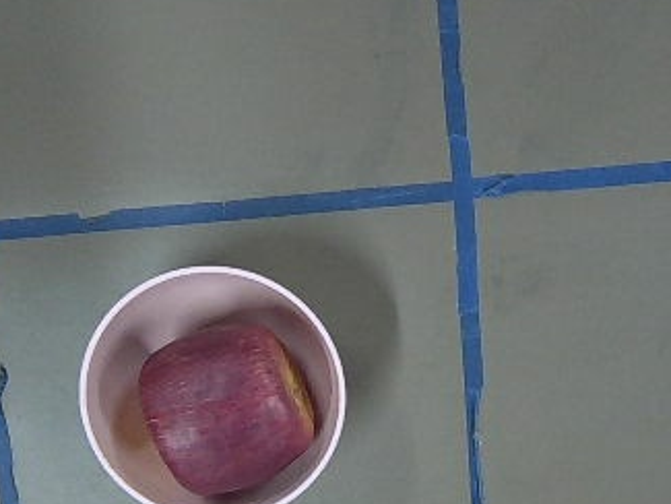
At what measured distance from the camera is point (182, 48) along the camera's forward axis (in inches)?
18.37

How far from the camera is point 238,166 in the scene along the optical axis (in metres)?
0.473

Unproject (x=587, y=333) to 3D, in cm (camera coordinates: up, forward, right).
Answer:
(-4.1, 47.8, 12.7)

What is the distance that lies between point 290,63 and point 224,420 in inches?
6.79

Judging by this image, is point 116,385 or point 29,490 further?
point 29,490

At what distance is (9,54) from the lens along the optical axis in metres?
0.469

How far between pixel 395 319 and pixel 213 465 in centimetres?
11.7

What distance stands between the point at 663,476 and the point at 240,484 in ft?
0.718

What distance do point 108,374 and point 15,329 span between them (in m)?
0.070

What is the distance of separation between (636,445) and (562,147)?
0.517 ft

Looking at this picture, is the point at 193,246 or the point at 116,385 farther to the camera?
the point at 193,246

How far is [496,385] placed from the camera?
48.3cm

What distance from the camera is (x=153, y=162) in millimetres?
474

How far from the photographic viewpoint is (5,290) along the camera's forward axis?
0.482 metres

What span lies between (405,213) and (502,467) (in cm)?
14.1

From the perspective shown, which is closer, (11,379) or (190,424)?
(190,424)

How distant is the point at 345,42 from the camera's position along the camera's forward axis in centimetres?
46.5

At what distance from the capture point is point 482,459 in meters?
0.487

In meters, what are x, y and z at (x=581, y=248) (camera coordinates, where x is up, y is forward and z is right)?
(0.002, 0.474, 0.122)

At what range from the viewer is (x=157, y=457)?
460mm

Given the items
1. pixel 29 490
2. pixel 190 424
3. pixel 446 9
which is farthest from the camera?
pixel 29 490

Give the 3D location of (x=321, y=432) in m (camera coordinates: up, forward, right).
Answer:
(-0.085, 0.448, -0.007)

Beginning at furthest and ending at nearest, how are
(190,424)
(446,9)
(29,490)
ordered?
(29,490) → (446,9) → (190,424)
